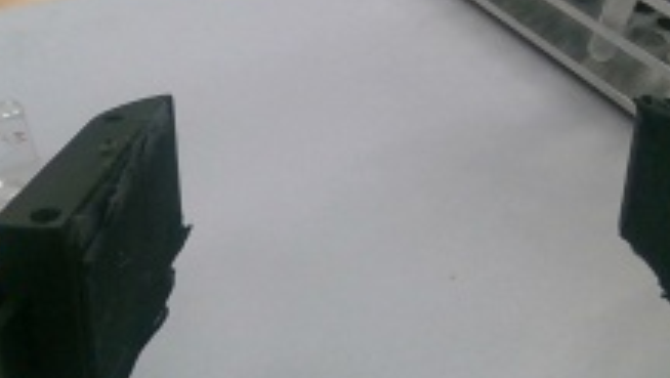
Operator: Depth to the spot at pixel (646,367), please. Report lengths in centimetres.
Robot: 26.8 centimetres
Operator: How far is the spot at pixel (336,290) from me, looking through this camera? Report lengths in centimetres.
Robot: 27.8 centimetres
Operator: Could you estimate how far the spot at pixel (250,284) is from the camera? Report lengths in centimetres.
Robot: 27.5 centimetres
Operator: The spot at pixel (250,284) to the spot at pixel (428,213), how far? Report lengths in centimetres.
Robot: 9.0 centimetres
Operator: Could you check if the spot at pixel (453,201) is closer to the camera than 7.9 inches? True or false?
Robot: false
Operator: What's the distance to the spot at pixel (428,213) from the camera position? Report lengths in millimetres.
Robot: 313 millimetres
